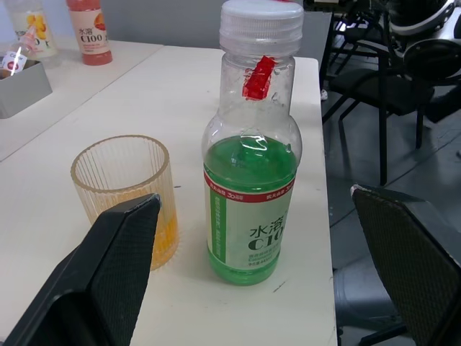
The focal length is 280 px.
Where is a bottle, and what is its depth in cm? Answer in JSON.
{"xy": [87, 16], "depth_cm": 55.4}
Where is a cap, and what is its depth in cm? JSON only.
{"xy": [256, 27], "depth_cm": 12.2}
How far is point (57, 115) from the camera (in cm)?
43.7
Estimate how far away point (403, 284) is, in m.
0.07
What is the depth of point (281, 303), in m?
0.22
